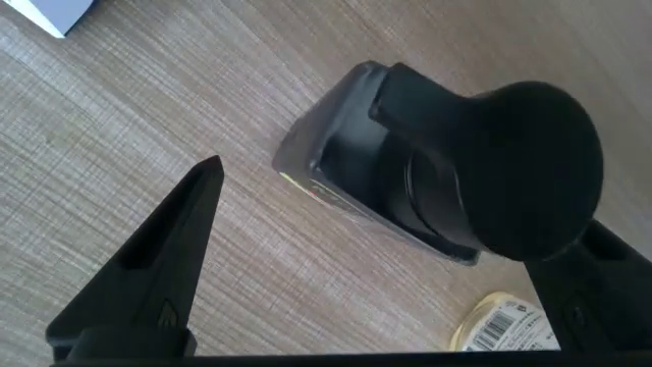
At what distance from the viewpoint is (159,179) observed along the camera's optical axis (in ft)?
0.536

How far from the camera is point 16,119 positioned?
0.146m

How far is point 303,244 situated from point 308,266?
13 mm

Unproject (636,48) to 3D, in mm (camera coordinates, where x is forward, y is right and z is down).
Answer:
(255, 240, -104)

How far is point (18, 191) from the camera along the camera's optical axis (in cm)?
14.7

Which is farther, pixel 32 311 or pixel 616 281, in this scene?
pixel 32 311

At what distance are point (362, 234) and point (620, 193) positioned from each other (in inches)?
8.49

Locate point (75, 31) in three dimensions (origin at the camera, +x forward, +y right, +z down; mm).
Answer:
(151, -114, -69)

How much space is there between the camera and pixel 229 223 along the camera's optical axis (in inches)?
6.83

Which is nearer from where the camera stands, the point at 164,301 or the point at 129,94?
the point at 164,301

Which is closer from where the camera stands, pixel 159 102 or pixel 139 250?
pixel 139 250

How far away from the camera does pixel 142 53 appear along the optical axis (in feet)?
0.522

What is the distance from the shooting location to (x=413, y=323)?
20.7 centimetres

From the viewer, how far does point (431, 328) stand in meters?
0.211

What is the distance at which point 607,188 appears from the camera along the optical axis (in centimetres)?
25.0

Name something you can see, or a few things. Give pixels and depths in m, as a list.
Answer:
- barcode label [498,325]: 0.212 m

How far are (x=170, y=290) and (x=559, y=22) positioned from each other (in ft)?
0.952

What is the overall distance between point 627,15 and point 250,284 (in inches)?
13.13
